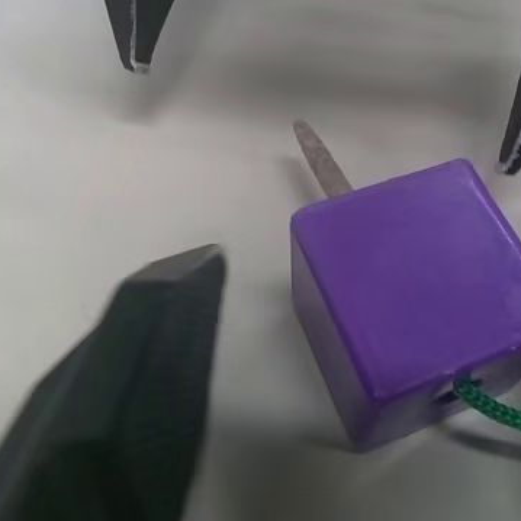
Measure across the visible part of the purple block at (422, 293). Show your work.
Real size ≈ 3.1 cm
Edge pixels: (375, 184), (458, 377)
Size in the image = √((458 - 375)² + (377 - 184)²) = 210 px
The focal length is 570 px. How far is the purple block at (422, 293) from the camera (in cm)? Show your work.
Distance from the camera = focal length × real size / size in the image = 570 × 3.1 / 210 = 8.4 cm
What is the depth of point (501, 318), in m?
0.080
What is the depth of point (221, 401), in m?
0.094
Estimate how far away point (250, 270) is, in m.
0.107
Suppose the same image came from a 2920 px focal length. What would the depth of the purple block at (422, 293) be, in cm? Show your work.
Distance from the camera = focal length × real size / size in the image = 2920 × 3.1 / 210 = 43.1 cm
